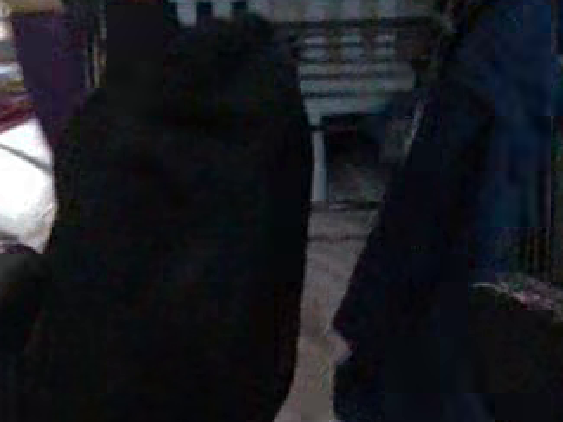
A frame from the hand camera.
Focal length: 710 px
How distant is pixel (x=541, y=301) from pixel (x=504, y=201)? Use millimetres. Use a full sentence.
Pixel (x=504, y=201) and pixel (x=541, y=301) are 213 millimetres apart.

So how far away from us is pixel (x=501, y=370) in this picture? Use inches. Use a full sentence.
Seen from the camera, pixel (x=501, y=370) lies at a depth of 3.7 inches.

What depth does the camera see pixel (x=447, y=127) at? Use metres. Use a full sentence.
Seen from the camera, pixel (x=447, y=127) lies at a depth of 0.317 metres.

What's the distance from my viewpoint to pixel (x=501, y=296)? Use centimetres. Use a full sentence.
In camera coordinates, pixel (x=501, y=296) has a depth of 9.4 centimetres.

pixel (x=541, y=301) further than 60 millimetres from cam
yes

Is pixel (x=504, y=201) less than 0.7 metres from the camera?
yes

